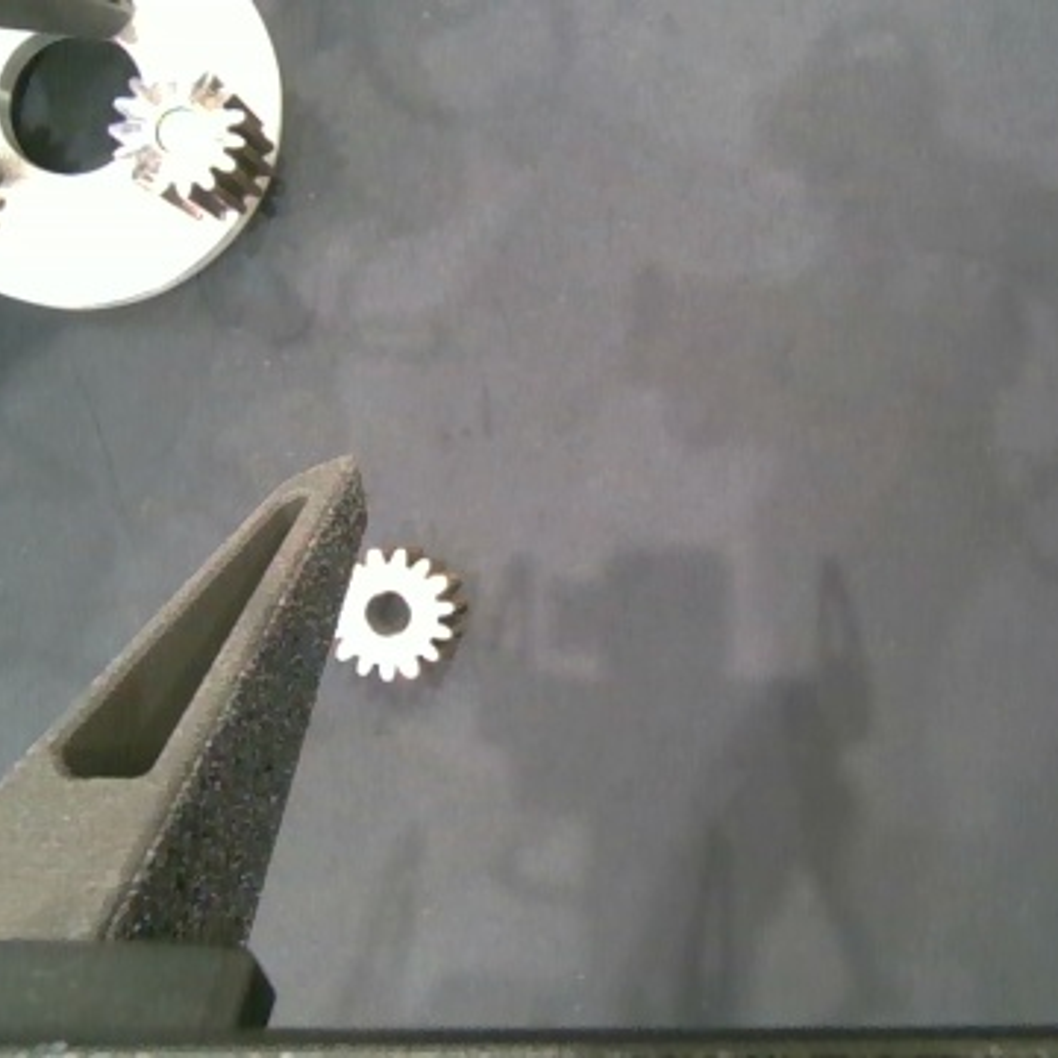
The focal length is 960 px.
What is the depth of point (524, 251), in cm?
32.4
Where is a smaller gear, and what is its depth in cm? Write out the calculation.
Position in the image: (192, 133)
Opposite edges: (192, 83), (192, 216)
Span in pixels = 216 − 83 = 133 px
Actual span ≈ 3.9 cm
Depth = focal length × actual span ÷ span in pixels = 960 × 3.9 ÷ 133 = 28.2 cm
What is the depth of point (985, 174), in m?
0.324
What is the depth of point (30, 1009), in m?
0.058
